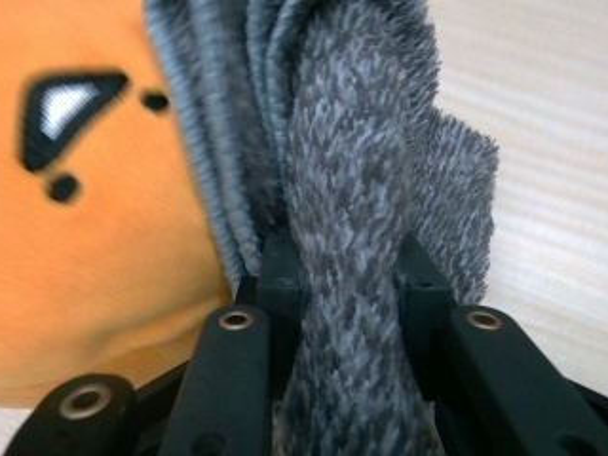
Which has the larger depth value, the orange toy at pixel x=12, y=265 or the grey cloth at pixel x=354, y=171?
Answer:
orange toy
Guess how far pixel x=367, y=69 is from the lens. Give it in centimeters.
Answer:
9.2
In this picture, how far from the camera is pixel x=194, y=255? Give it in centimeters.
Answer:
10.5
Depth estimate for pixel x=189, y=76, please. Give it in centimeters.
Answer:
10.4
Which of pixel x=605, y=141 and pixel x=40, y=204 is the camera farther from?
Answer:
pixel x=605, y=141
Pixel x=160, y=289 closer than 4 centimeters to the lens? Return a boolean.
Answer:
False
What distance is pixel x=436, y=249 from the camera at? Give it in centimeters.
Answer:
11.9
